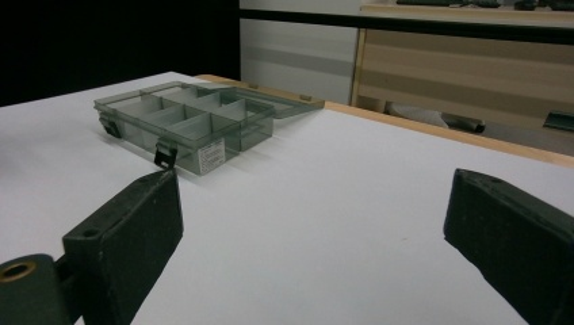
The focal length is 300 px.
Prompt: Next: the surface at (483, 15) or the small white sticker at (211, 159), which is closer to the camera? Return JSON.
Response: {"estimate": "small white sticker at (211, 159)"}

Prompt: I need the actual distance from the surface at (519, 104) to the small white sticker at (211, 159), not the on-screen one. (in millimeters) Return JSON.
Response: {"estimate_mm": 1247}

Prompt: How far off is the surface at (448, 252) from the surface at (345, 199) in millimeters? Return JSON.
Response: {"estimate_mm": 92}

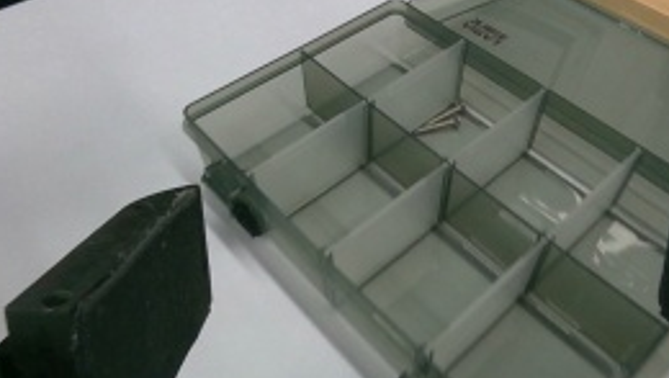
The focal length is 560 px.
Prompt: Next: the lid at (639, 88) or the box at (449, 255), which is closer to the camera? Return JSON.
Response: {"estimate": "box"}

Prompt: I need the actual distance from the lid at (639, 88) to the surface at (27, 237), not the on-screen one. (in millimeters) Return JSON.
Response: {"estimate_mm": 315}

Prompt: How far off is the box at (449, 255) from the surface at (394, 333) in millimeters? Return JSON.
Response: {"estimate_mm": 72}

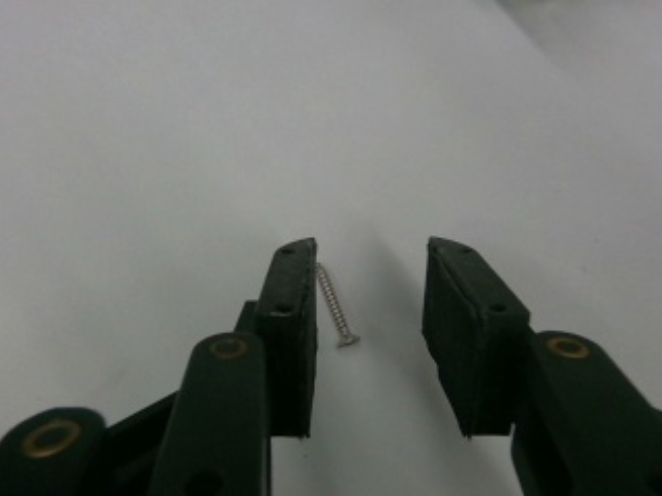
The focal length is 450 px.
Prompt: I need the actual distance from the surface at (472, 91) to the surface at (648, 168), not the on-screen one. (in millimeters) Return JSON.
Response: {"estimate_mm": 58}

Prompt: How far off is the surface at (79, 60) from the small silver screw at (336, 304) in millimeters? Return JSON.
Response: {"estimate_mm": 114}

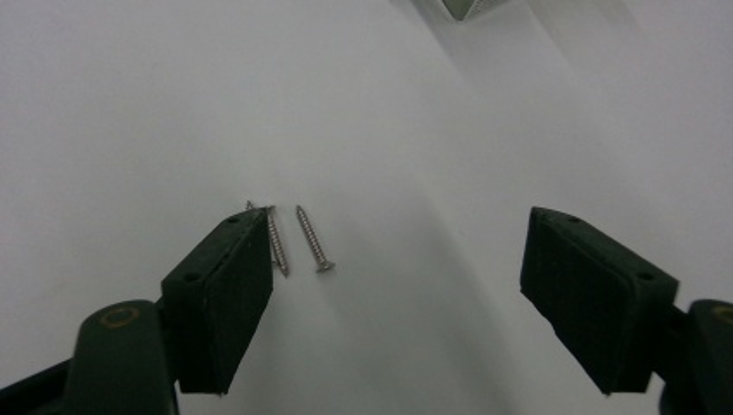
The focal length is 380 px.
Prompt: I need the actual distance from the screws at (313, 239) to the white table at (111, 130), not the on-screen one. (in millimeters) Return JSON.
Response: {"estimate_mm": 79}

Prompt: How far off is the surface at (293, 106) from the surface at (194, 47) in millimeters? Return JSON.
Response: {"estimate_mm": 43}

